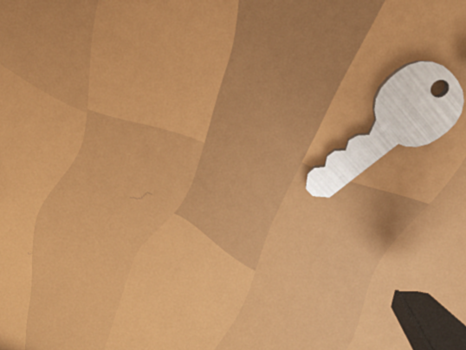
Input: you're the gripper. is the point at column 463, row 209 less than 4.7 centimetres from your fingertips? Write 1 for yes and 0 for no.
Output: 0
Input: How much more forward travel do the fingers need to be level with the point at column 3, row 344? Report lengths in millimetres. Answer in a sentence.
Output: Along the tool axis, the point at column 3, row 344 sits beyond the tool tip by 30 millimetres.
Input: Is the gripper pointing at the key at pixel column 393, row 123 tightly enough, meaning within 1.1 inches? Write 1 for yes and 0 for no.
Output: 0
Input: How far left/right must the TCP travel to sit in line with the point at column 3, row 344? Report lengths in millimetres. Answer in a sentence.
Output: The left/right displacement of the point at column 3, row 344 relative to the tool tip is 71 millimetres to the left.
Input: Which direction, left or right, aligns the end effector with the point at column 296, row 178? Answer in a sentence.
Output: To grasp the point at column 296, row 178, the jaws have to slide right.
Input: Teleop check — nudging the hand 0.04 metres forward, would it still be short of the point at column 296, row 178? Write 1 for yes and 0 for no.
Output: 0
